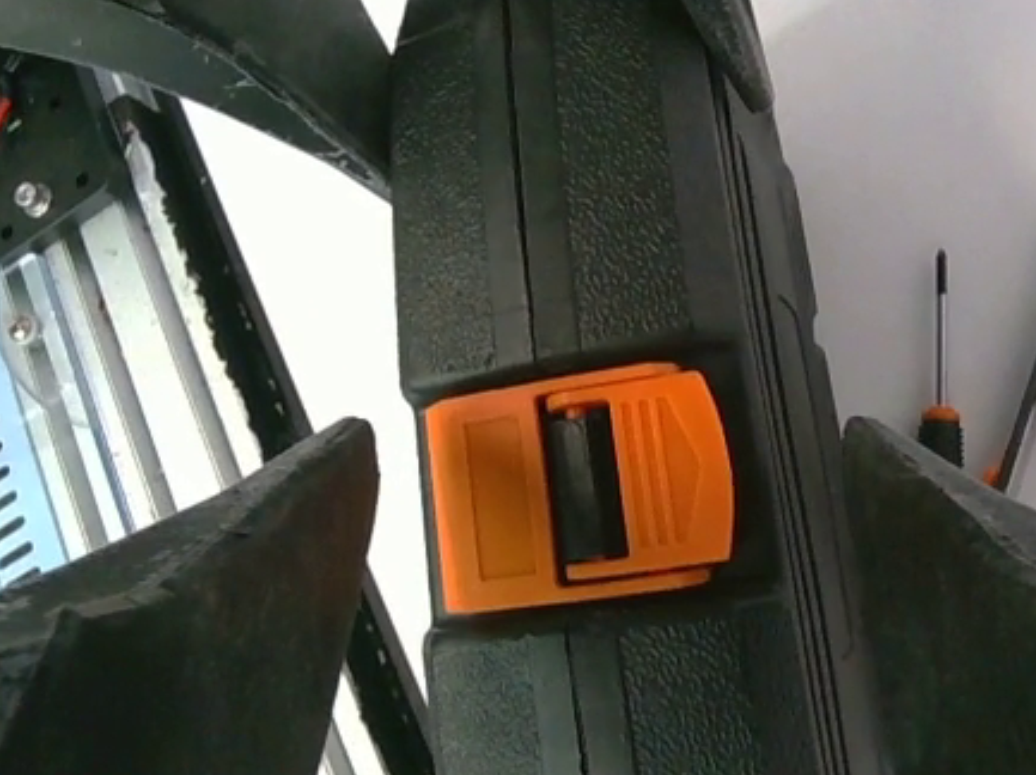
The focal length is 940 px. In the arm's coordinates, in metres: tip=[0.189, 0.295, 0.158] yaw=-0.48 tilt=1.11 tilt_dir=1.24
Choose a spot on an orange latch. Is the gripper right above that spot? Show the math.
Orange latch: pixel (580, 486)
Where the gripper would land: (611, 438)
Gap right in the image ≈ -0.005 m
Gap up in the image ≈ -0.007 m
Image right, in the arm's axes = (cos(yaw), sin(yaw)) = (cos(-0.48), sin(-0.48)) = (0.887, -0.462)
Image up, in the arm's axes = (-sin(yaw), cos(yaw)) = (0.462, 0.887)
Move = gap right × image right + gap up × image up = -0.005 × (0.887, -0.462) + (-0.007) × (0.462, 0.887) = (-0.008, -0.004) m
New position = tip + move = (0.189, 0.295) + (-0.008, -0.004) = (0.181, 0.291) m
Length of the move = √((-0.008)² + (-0.004)²) = 0.009 m
Lined up (within 0.02 m)? 0.009 < 0.02, so yes
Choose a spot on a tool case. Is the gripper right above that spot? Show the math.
Tool case: pixel (654, 733)
Where the gripper would land: (611, 438)
Gap right in the image ≈ 0.007 m
Gap up in the image ≈ -0.045 m
Image right, in the arm's axes = (cos(yaw), sin(yaw)) = (cos(-0.48), sin(-0.48)) = (0.887, -0.462)
Image up, in the arm's axes = (-sin(yaw), cos(yaw)) = (0.462, 0.887)
Move = gap right × image right + gap up × image up = 0.007 × (0.887, -0.462) + (-0.045) × (0.462, 0.887) = (-0.015, -0.043) m
New position = tip + move = (0.189, 0.295) + (-0.015, -0.043) = (0.174, 0.252) m
Length of the move = √((-0.015)² + (-0.043)²) = 0.046 m
Lined up (within 0.02 m)? 0.046 ≥ 0.02, so no
